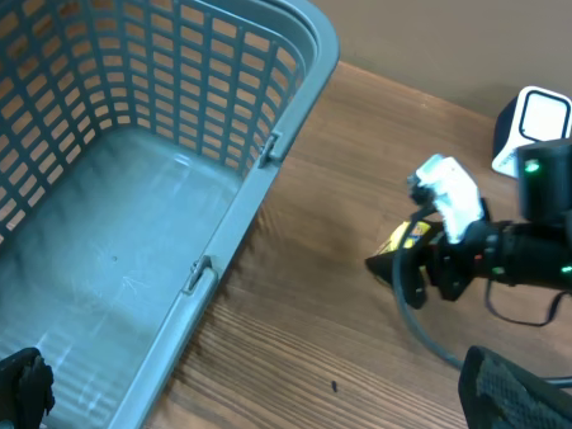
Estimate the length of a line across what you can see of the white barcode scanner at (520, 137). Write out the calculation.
True size ≈ 14.6 cm
Edge pixels: (492, 166), (562, 96)
Size in pixels = sqrt((562 - 492)^2 + (166 - 96)^2) = 99 px
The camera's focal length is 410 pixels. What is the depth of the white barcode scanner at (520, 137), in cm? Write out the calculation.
Depth = focal length * true size / size in pixels = 410 * 14.6 / 99 = 60.5 cm
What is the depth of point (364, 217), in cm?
59.6
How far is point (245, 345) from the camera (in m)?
0.492
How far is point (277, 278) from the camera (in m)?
0.537
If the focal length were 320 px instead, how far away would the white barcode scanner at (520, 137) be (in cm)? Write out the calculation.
Depth = focal length * true size / size in pixels = 320 * 14.6 / 99 = 47.2 cm
